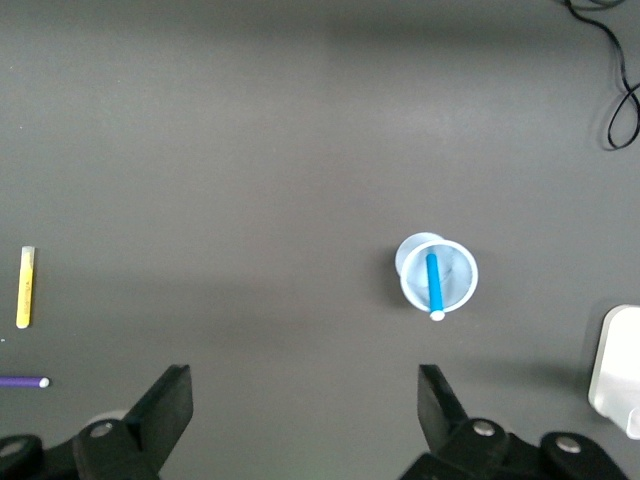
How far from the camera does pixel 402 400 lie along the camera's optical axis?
590mm

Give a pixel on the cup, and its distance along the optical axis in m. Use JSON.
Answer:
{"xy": [437, 273], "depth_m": 0.488}

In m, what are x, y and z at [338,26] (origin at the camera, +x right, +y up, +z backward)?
(0.021, 0.286, -0.512)

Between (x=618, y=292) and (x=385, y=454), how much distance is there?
0.420 m

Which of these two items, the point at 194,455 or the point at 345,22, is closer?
the point at 345,22

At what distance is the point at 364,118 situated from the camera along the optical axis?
20.80 inches

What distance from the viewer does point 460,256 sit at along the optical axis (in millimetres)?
484

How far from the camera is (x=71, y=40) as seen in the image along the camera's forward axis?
1.761ft

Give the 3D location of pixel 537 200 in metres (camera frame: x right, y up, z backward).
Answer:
(0.296, 0.057, -0.530)

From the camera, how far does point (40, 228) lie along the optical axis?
583 millimetres

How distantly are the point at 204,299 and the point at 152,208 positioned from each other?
155mm

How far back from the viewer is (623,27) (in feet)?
1.606

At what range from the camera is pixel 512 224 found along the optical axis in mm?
538

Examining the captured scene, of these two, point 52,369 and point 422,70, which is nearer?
point 422,70

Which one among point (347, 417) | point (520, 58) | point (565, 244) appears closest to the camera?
point (520, 58)

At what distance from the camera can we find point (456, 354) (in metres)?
0.573

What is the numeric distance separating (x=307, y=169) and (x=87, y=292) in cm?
39.1

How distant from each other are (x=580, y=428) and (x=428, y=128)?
50.4 cm
